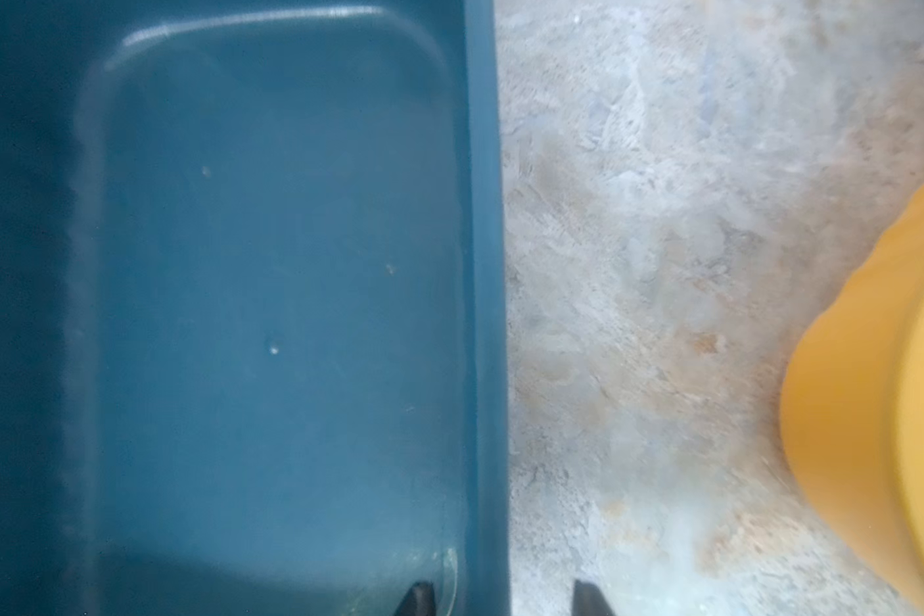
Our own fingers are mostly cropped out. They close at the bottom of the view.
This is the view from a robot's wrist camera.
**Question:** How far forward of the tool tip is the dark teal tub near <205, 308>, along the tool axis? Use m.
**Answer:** 0.081 m.

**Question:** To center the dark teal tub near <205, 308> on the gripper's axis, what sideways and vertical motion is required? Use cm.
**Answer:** 10.0 cm left and 3.3 cm up.

